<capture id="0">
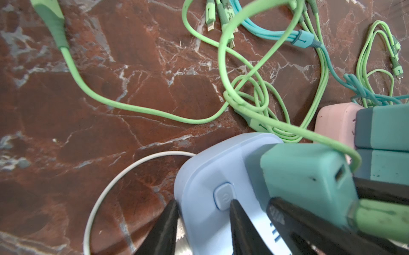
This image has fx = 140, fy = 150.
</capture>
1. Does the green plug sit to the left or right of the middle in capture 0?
Left.
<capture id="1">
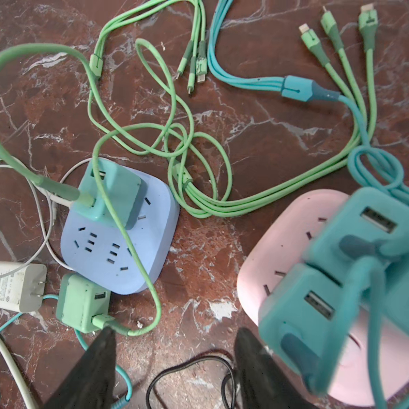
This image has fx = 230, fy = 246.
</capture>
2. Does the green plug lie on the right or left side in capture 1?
Right.
